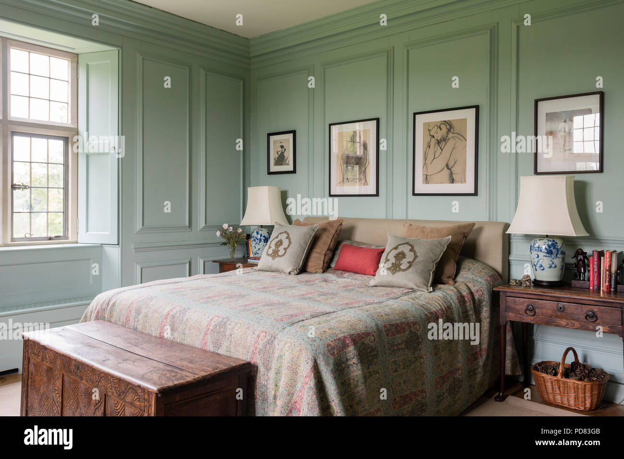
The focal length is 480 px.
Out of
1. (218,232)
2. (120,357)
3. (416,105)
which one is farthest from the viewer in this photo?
(218,232)

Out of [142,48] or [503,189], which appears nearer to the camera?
[503,189]

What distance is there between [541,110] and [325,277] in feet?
6.27

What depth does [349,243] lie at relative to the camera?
3.87 meters

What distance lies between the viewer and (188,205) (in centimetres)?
471

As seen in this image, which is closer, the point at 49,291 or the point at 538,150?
the point at 538,150

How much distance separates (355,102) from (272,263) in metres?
1.73

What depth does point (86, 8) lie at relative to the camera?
389 cm

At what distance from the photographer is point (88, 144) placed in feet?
14.2

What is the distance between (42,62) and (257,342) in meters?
3.56

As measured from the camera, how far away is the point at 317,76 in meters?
4.69

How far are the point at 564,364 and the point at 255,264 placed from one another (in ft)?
8.52

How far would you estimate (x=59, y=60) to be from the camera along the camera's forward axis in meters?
4.30

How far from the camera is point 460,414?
2.77 meters

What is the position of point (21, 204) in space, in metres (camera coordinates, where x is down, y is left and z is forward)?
(-0.22, 2.46, 4.09)

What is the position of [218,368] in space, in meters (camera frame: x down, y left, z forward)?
(0.56, 0.38, 1.95)

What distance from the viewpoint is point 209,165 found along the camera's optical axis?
4.89 m

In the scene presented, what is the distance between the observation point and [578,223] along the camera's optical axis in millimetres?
3000

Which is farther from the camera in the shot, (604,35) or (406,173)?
(406,173)

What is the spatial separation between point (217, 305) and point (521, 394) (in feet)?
6.89

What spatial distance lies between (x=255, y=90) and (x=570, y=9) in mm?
3085

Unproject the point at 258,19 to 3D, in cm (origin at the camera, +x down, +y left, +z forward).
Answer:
(-197, 50, 452)
